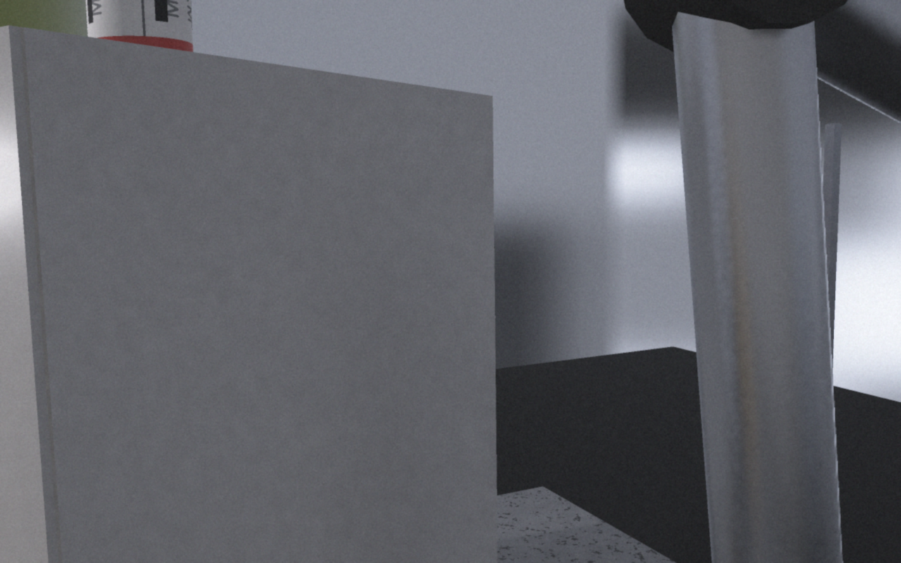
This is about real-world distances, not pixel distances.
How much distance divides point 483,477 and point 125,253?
1.631 ft

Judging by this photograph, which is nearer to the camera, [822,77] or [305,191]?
[822,77]

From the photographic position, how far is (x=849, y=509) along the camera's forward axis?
3.435m

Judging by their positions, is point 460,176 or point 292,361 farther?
point 460,176

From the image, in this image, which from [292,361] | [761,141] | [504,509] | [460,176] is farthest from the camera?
[504,509]

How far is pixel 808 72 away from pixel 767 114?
3.5 centimetres

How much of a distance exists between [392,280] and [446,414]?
0.161m

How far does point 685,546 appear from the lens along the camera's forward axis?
3121 millimetres

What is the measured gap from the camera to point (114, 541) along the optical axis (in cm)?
52.0

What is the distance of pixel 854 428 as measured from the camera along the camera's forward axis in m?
4.520

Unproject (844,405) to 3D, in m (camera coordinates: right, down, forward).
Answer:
(2.265, 0.714, 4.975)

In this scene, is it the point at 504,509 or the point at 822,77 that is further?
the point at 504,509

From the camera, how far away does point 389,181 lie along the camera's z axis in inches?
28.95

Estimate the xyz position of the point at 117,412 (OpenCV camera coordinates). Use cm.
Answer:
(-19.9, 7.8, 51.7)

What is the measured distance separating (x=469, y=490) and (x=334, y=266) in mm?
317

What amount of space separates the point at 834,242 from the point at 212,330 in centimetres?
248.7

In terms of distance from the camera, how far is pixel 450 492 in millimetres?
845

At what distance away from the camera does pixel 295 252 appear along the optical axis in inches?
25.26

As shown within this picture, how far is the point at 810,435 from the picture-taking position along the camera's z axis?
19.15 inches

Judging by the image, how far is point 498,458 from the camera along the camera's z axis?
4136 millimetres

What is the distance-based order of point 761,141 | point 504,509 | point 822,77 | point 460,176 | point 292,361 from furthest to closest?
point 504,509 > point 460,176 > point 292,361 > point 822,77 > point 761,141

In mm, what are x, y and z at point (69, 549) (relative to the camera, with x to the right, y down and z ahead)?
(-218, 153, 494)

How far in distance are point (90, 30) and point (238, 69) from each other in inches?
4.11
